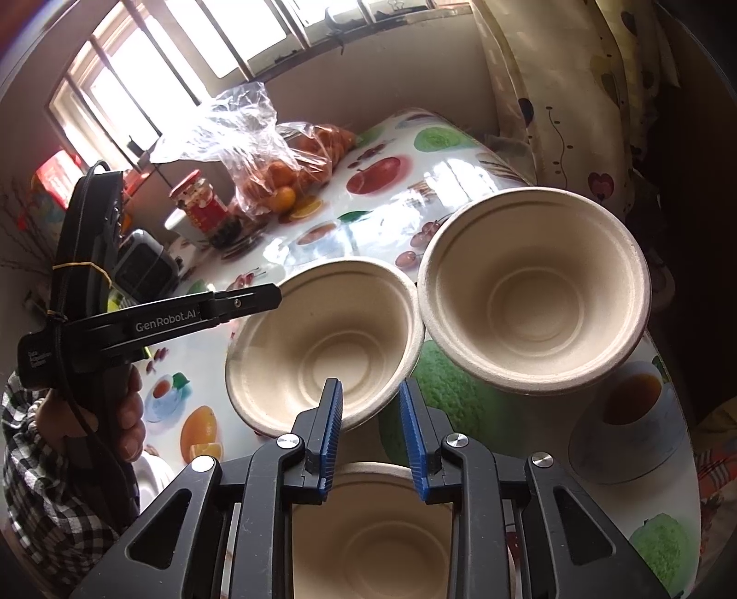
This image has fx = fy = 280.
depth of the spot at x=275, y=214: 40 cm.
depth of the spot at x=332, y=306: 21 cm.
depth of the spot at x=457, y=286: 17 cm.
depth of the spot at x=593, y=382: 9 cm.
depth of the spot at x=294, y=112: 48 cm.
